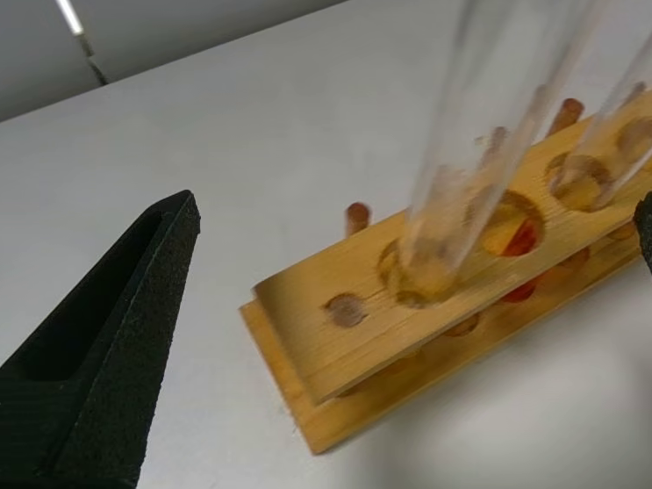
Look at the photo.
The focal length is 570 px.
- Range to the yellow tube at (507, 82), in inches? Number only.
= 3.3
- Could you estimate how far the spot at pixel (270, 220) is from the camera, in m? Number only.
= 0.265
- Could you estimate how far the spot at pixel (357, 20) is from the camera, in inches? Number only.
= 13.0
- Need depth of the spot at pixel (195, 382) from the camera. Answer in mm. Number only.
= 230
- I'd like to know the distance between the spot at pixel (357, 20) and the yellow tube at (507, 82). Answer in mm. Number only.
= 268
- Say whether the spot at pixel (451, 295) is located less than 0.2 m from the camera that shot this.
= yes
